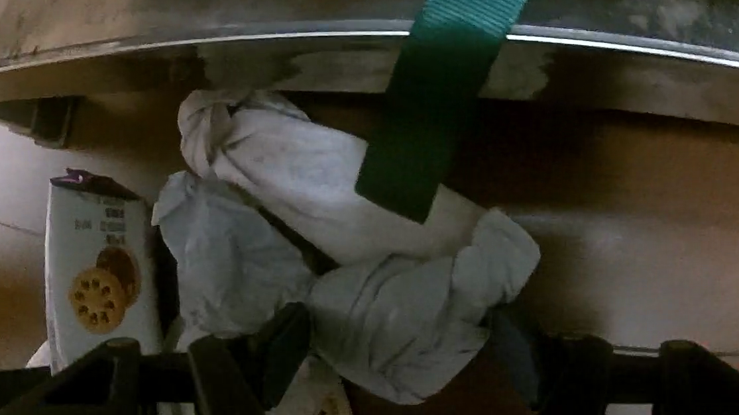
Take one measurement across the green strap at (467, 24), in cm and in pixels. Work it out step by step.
Actual size ≈ 1.6 cm
Endpoints: (425, 2), (502, 43)
Size in pixels = sqrt((502 - 425)^2 + (43 - 2)^2) = 87 px
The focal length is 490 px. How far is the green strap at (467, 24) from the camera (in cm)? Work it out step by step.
Depth = focal length * actual size / size in pixels = 490 * 1.6 / 87 = 9.0 cm
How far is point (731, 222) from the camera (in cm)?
15.5
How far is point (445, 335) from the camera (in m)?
0.146
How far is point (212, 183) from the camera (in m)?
0.172
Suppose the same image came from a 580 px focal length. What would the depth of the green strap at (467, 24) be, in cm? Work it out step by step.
Depth = focal length * actual size / size in pixels = 580 * 1.6 / 87 = 10.7 cm
